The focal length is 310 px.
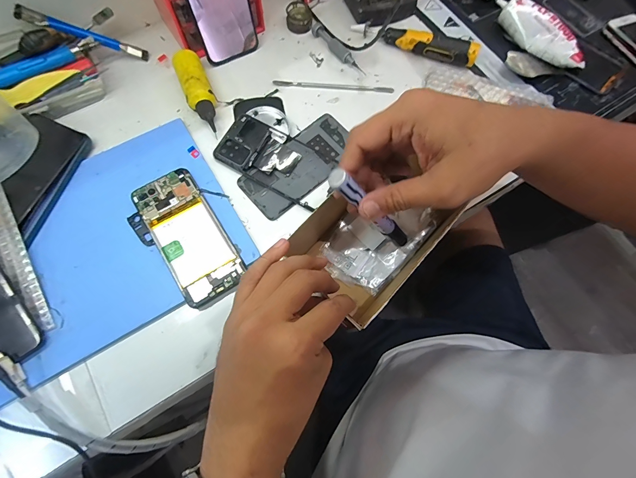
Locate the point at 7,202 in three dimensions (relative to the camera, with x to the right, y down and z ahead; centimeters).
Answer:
(-33.5, -4.0, 33.9)

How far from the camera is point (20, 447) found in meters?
0.310

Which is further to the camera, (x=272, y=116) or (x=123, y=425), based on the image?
(x=272, y=116)

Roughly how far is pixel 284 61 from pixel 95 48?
0.249 m

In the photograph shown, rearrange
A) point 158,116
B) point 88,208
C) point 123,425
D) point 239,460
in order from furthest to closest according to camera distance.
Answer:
1. point 158,116
2. point 88,208
3. point 123,425
4. point 239,460

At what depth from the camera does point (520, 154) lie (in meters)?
0.213

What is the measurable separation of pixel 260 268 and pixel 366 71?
0.364m

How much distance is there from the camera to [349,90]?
1.461ft

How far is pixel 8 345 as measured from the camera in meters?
0.307

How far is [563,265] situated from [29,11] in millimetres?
1523

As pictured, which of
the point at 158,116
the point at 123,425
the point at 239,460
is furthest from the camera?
the point at 158,116

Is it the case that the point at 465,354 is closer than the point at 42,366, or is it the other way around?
the point at 42,366

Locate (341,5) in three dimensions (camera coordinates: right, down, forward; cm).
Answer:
(3.7, -36.9, 49.7)

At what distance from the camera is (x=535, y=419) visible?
235 mm

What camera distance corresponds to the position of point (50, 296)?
32.9cm

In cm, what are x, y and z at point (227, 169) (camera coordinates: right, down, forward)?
(-11.3, -8.7, 39.3)

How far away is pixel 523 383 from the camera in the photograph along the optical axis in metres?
0.285

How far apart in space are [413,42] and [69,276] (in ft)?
1.745

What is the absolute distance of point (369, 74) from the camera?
1.488 feet

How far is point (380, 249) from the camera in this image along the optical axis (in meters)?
0.351

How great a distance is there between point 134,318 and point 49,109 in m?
0.299

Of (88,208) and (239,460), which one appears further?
(88,208)

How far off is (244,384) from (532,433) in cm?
20.8
